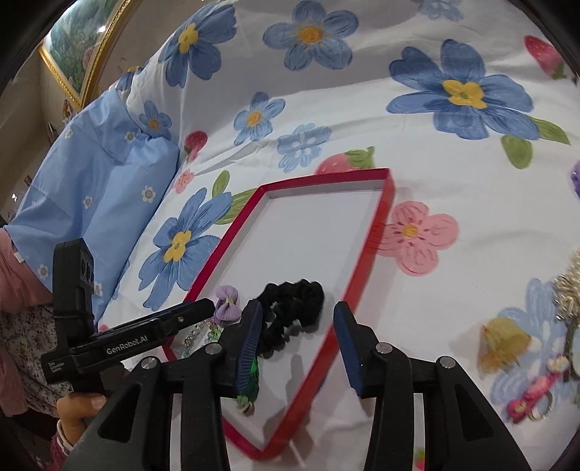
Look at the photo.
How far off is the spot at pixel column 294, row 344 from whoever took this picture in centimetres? 17.5 centimeters
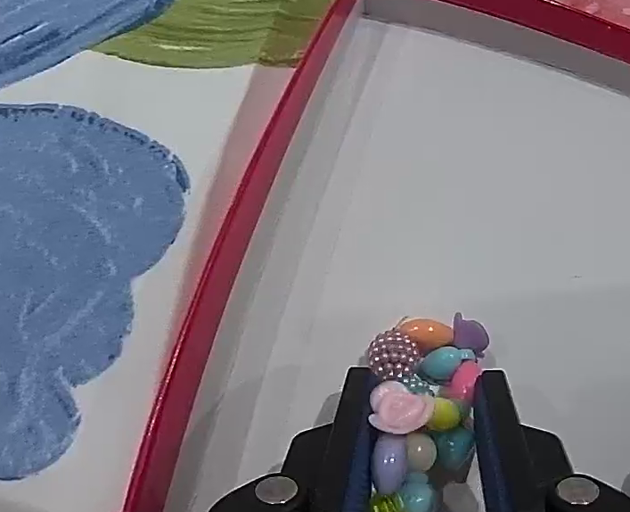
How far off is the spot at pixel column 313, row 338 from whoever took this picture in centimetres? 13.5 centimeters
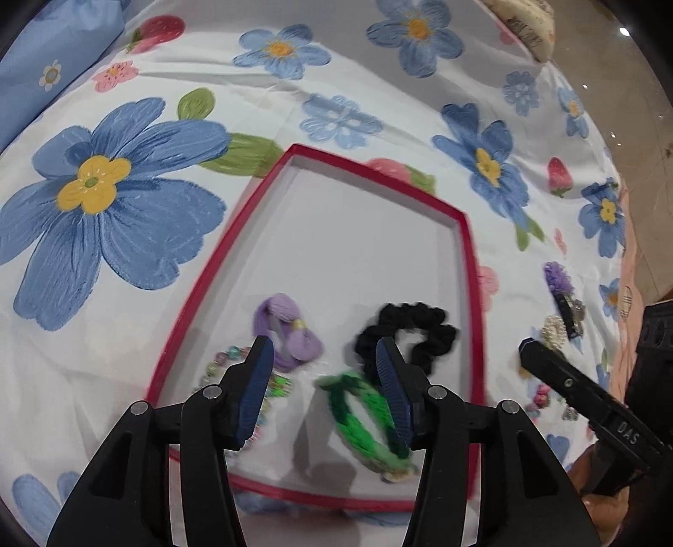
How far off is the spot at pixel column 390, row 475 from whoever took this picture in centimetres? 12.7 centimeters
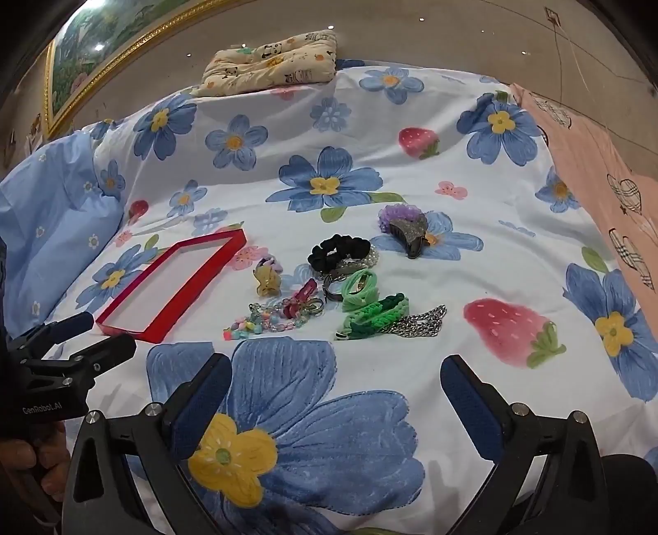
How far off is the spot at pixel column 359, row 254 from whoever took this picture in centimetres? 34.6 centimeters
